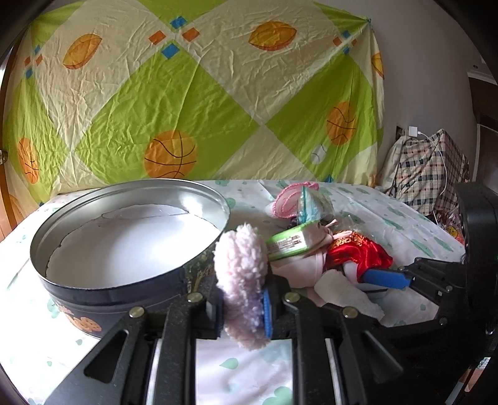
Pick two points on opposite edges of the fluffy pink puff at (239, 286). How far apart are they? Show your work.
Actual size ≈ 2.0 cm
Opposite edges: (218, 287), (261, 286)
Size in the image = √((261 - 218)² + (287 - 286)²) = 43 px
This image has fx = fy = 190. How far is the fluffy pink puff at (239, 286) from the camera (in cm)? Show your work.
Depth = focal length × actual size / size in the image = 190 × 2.0 / 43 = 8.8 cm
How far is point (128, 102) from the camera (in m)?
0.355
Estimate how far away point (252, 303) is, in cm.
8.0
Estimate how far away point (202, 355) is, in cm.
11.6
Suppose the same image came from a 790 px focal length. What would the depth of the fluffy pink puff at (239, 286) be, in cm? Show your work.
Depth = focal length × actual size / size in the image = 790 × 2.0 / 43 = 36.7 cm
